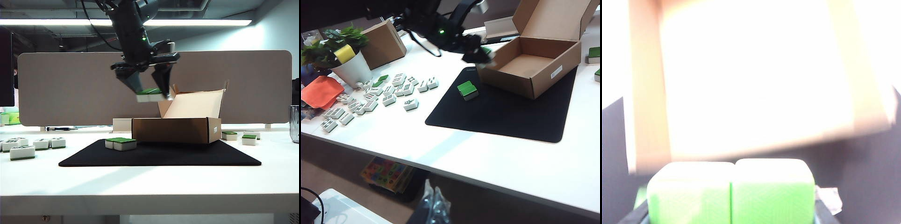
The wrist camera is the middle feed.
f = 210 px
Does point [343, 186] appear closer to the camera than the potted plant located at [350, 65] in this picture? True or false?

false

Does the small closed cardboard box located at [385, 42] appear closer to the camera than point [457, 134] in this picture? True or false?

false

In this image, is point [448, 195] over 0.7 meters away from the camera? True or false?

true

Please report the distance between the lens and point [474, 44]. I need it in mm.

426 millimeters.

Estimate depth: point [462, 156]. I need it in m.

Around 0.481 meters.

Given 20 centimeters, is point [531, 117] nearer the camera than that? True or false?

false

